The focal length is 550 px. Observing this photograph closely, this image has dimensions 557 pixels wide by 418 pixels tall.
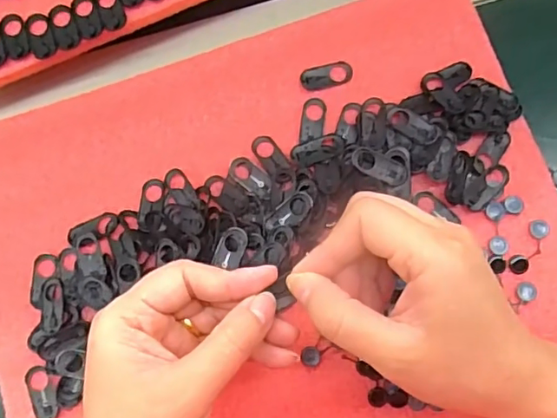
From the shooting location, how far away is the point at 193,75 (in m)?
0.34

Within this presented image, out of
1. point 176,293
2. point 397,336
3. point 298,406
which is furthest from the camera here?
point 298,406

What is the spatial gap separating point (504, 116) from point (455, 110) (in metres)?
0.03

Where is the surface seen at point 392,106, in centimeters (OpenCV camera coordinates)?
(6.8, -6.1, 32.5)

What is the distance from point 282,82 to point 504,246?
0.534 ft

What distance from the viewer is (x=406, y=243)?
0.23 meters

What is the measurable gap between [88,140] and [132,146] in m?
0.03

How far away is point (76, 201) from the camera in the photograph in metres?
0.33

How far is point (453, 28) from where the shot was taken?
340 mm

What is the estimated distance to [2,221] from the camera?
1.078 ft

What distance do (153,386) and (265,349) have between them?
0.06m

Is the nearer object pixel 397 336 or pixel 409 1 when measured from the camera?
pixel 397 336

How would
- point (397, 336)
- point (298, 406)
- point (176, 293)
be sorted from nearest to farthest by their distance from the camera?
point (397, 336) < point (176, 293) < point (298, 406)

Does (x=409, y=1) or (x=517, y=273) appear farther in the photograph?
(x=409, y=1)

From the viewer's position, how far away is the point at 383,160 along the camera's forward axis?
316mm

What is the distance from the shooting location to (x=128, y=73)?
0.34 meters

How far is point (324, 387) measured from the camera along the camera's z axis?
30.4cm

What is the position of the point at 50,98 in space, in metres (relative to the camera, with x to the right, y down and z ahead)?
(-0.142, -0.069, 0.341)

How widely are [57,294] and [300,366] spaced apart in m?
0.14

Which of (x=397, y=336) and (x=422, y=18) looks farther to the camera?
(x=422, y=18)

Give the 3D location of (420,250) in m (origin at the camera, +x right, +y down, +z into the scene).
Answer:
(0.058, 0.017, 0.222)

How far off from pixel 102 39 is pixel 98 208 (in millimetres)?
98

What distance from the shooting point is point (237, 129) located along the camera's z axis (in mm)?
332
